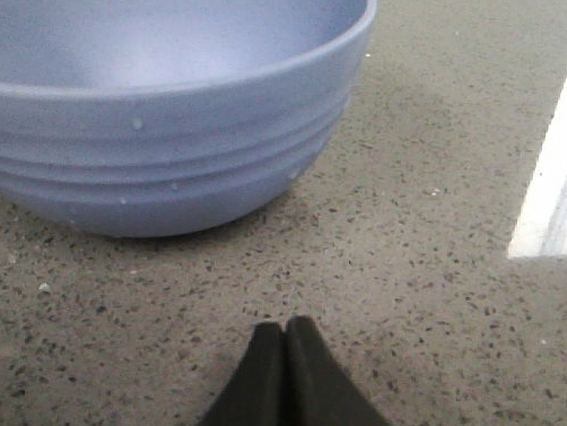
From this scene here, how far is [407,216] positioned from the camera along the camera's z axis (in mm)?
210

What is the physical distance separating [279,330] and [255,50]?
16.6cm

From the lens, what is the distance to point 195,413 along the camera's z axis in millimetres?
143

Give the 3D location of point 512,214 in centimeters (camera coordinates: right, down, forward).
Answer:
(8.8, 0.0, 21.2)

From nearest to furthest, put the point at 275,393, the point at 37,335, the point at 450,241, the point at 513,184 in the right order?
1. the point at 275,393
2. the point at 37,335
3. the point at 450,241
4. the point at 513,184

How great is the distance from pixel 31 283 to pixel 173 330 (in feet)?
0.171

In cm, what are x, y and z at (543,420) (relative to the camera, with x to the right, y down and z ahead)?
(6.7, 5.3, 14.3)

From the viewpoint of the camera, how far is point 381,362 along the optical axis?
15.7cm

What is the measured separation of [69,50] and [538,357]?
21.5 cm

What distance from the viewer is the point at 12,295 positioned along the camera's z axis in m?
0.175

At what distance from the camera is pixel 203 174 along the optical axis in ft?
0.483

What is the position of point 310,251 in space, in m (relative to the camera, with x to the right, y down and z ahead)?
(0.009, 0.013, 0.193)

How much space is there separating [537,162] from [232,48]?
0.472ft

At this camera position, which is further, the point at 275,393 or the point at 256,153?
the point at 256,153

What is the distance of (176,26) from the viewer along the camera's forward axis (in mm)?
252

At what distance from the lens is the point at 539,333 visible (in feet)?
0.543

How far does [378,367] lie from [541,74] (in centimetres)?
23.8

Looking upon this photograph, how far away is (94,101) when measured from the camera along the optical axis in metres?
0.121

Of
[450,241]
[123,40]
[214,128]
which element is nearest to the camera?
[214,128]

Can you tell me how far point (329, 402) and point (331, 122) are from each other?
10.5 cm

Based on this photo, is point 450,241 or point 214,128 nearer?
point 214,128

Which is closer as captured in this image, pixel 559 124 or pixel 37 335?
pixel 37 335

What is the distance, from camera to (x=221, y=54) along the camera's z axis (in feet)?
0.830
